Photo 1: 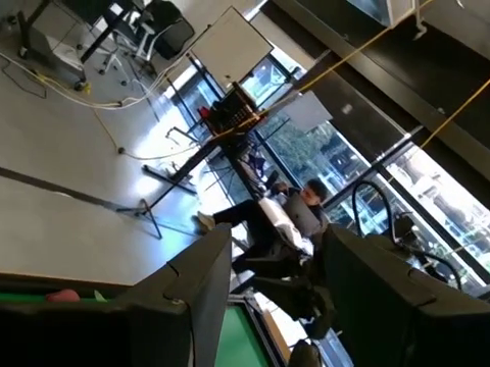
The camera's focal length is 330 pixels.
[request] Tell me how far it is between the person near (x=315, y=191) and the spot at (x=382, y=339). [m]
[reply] 2.57
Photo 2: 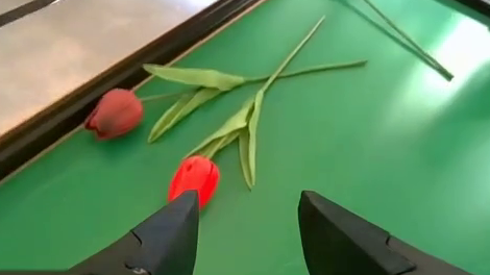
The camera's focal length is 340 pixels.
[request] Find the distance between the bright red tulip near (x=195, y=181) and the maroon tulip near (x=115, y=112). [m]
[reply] 0.08
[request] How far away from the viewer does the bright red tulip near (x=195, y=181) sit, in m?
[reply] 0.24
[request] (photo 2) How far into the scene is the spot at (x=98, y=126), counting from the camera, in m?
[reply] 0.25
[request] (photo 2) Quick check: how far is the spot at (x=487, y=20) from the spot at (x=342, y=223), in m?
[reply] 0.61
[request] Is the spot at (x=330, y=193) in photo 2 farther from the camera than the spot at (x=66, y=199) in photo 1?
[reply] No.
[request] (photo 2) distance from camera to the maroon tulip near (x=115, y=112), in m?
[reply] 0.26
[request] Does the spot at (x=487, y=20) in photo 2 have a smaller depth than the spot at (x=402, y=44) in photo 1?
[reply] Yes.
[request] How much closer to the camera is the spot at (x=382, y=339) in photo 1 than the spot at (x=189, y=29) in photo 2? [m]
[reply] 0.29
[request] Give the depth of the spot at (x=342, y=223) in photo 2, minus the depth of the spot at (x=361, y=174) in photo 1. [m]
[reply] -3.32
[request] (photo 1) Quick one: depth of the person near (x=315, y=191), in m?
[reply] 2.58
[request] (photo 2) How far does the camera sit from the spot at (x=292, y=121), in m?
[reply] 0.33
